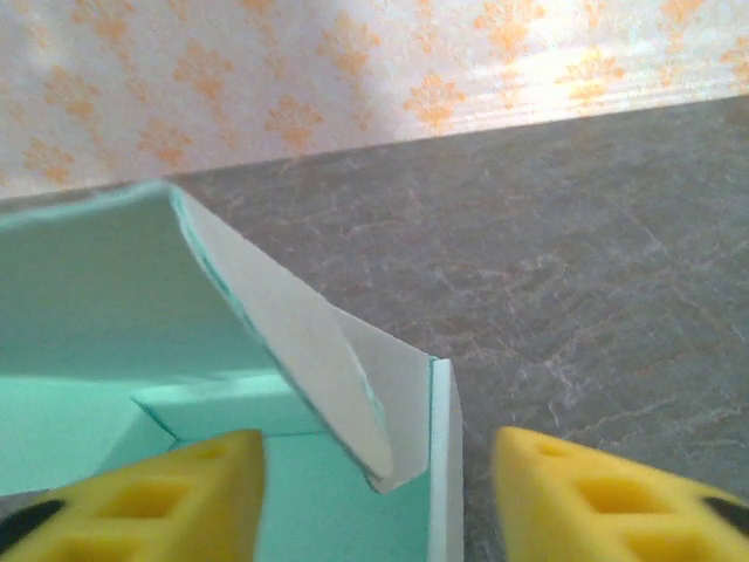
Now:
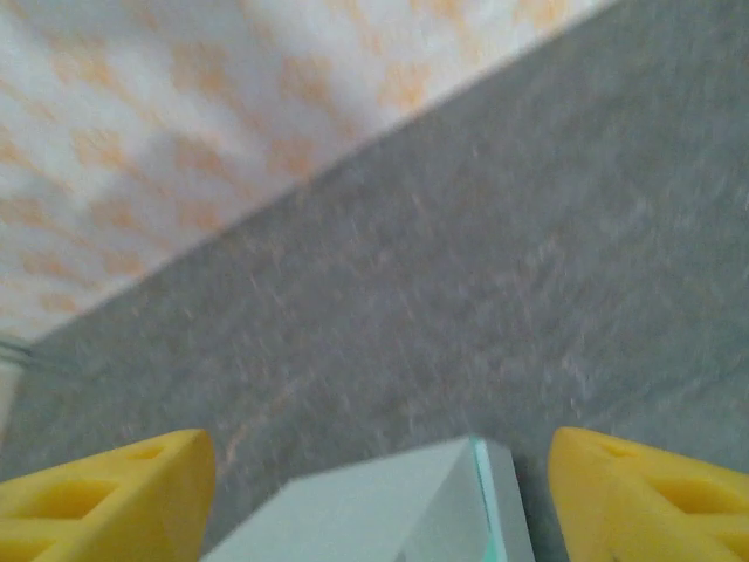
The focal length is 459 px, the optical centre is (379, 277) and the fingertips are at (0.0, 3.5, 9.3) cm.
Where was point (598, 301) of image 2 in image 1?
[598, 313]
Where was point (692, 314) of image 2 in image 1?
[709, 346]
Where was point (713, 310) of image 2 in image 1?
[734, 347]
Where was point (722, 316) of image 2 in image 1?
[744, 354]
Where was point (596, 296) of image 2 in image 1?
[596, 309]
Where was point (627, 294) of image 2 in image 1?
[634, 313]
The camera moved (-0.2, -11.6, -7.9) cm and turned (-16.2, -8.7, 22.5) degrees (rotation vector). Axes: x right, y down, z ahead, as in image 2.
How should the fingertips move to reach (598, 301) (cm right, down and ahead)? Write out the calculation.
Same point in image 1: (598, 313)
Lens distortion: small
Corrected for the turn = (598, 313) rotated by (16.2, 8.7, -22.5) degrees = (672, 67)
Disparity in y = 67 - 301 = -234 px
Pixels from centre = 67 - 277 = -210 px
Depth = (focal length · move down - pixels from centre · move ahead) / disparity = (459 · (-11.6) - (-210) · (-7.9)) / (-234) = (-5324.4 - 1659) / (-234) = -6983.4 / (-234) = 29.8 cm
Right of the camera ≈ 14.4 cm
Down from the camera ≈ 1.6 cm
From the fingertips = (right, down, depth) - fingertips = (14.4, 1.6, 29.8) - (0.0, 3.5, 9.3) = (14.4, -1.9, 20.5) cm
Is that point where the fingertips would close? no
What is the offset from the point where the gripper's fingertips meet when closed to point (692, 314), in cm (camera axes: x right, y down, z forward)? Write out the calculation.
Same point in image 1: (709, 346)
Lens distortion: small
Corrected for the turn = (709, 346) rotated by (16.2, 8.7, -22.5) degrees = (819, 47)
Disparity in y = 47 - 314 = -267 px
Pixels from centre = 47 - 277 = -230 px
Depth = (focal length · move down - pixels from centre · move ahead) / disparity = (459 · (-11.6) - (-230) · (-7.9)) / (-267) = (-5324.4 - 1817) / (-267) = -7141.4 / (-267) = 26.7 cm
Right of the camera ≈ 18.4 cm
Down from the camera ≈ 2.2 cm
From the fingertips = (right, down, depth) - fingertips = (18.4, 2.2, 26.7) - (0.0, 3.5, 9.3) = (18.4, -1.3, 17.4) cm
Is that point where the fingertips would close? no
